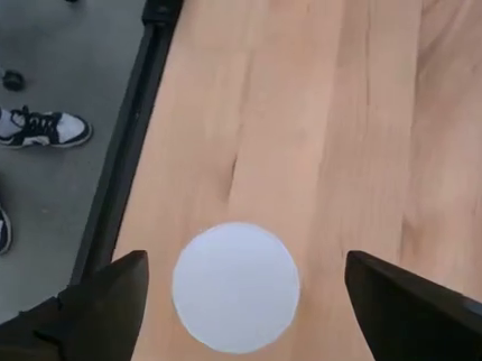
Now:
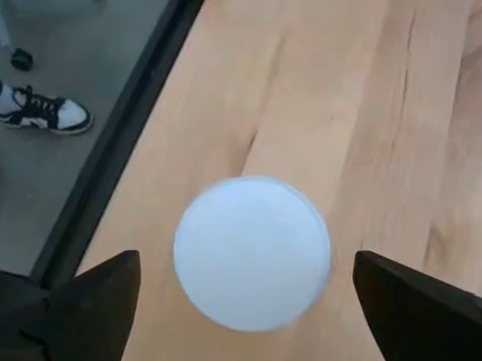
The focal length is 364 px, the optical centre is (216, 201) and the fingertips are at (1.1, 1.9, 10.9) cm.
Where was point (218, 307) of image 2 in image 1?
[212, 336]
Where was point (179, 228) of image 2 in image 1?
[178, 265]
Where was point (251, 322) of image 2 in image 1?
[242, 344]
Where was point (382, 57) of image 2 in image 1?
[343, 69]
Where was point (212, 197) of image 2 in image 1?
[201, 244]
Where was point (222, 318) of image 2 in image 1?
[215, 345]
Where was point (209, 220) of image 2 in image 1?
[198, 266]
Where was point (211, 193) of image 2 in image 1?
[200, 239]
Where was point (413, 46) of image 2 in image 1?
[371, 54]
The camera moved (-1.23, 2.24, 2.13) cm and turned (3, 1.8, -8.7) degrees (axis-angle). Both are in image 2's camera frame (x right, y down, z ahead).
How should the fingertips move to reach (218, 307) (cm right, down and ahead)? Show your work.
Same point in image 1: (212, 336)
Lens distortion: small
With the camera's turn undone = (212, 336) rotated by (-3, -1.8, 8.7) degrees = (178, 355)
Disparity in y = 355 - 307 = 48 px
Pixels from centre = 355 - 201 = 154 px
Depth = (focal length * move down - pixels from centre * move ahead) / disparity = (364 * 2.24 - 154 * 2.13) / 48 = (815.36 - 328.02) / 48 = 487.34 / 48 = 10.2 cm
Right of the camera = (x - centre x) * depth / focal length = (218 - 216) * 10.2 / 364 = 0.1 cm
Down from the camera = (y - centre y) * depth / focal length = (307 - 201) * 10.2 / 364 = 3.0 cm
From the fingertips = (right, down, depth) - fingertips = (0.1, 3.0, 10.2) - (1.1, 1.9, 10.9) = (-1.0, 1.1, -0.7) cm
Would the fingertips close on that exact spot? yes
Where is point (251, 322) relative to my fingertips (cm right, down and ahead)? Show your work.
Same point in image 1: (242, 344)
Lens distortion: small
With the camera's turn undone = (242, 344) rotated by (-3, -1.8, 8.7) degrees = (207, 368)
Disparity in y = 368 - 322 = 46 px
Pixels from centre = 368 - 201 = 167 px
Depth = (focal length * move down - pixels from centre * move ahead) / disparity = (364 * 2.24 - 167 * 2.13) / 46 = (815.36 - 355.71) / 46 = 459.65 / 46 = 10.0 cm
Right of the camera = (x - centre x) * depth / focal length = (251 - 216) * 10.0 / 364 = 1.0 cm
Down from the camera = (y - centre y) * depth / focal length = (322 - 201) * 10.0 / 364 = 3.3 cm
From the fingertips = (right, down, depth) - fingertips = (1.0, 3.3, 10.0) - (1.1, 1.9, 10.9) = (-0.1, 1.4, -0.9) cm
Would the fingertips close on that exact spot? maybe
